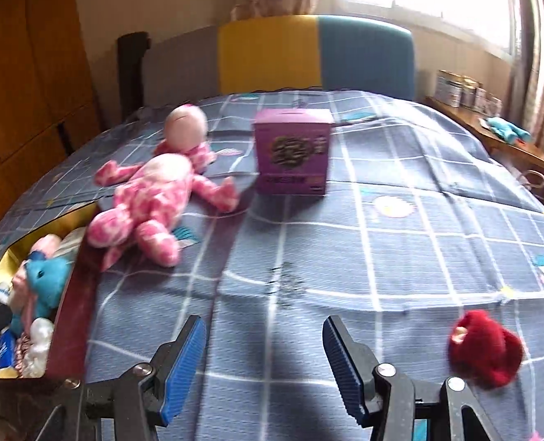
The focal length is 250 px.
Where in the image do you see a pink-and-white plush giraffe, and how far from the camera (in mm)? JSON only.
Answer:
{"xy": [150, 199], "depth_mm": 281}

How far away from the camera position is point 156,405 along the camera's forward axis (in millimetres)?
54

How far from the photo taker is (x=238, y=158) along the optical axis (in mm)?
484

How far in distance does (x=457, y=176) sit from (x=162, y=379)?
1.802ft

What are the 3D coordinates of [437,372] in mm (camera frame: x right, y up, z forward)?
(156, -133, 165)

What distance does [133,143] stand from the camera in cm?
62.6

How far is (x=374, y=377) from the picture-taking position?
0.218 ft

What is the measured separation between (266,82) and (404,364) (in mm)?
950

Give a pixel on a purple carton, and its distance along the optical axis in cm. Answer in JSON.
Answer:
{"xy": [293, 156], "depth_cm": 33.6}

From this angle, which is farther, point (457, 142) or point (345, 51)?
point (345, 51)

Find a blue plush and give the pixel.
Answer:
[44,280]

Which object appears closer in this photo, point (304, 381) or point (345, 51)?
point (304, 381)

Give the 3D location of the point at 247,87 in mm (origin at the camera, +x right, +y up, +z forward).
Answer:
(-88, 514, 876)

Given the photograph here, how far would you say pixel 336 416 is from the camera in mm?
147

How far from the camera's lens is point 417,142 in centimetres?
46.4

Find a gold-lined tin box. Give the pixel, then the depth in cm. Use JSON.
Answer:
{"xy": [71, 290], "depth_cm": 19.9}

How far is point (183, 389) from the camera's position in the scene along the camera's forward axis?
0.073 meters

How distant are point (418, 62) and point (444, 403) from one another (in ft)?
4.550

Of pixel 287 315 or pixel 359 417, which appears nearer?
pixel 359 417

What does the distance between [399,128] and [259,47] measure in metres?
0.624

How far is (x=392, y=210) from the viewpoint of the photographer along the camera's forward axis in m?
0.346

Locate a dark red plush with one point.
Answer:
(486, 352)
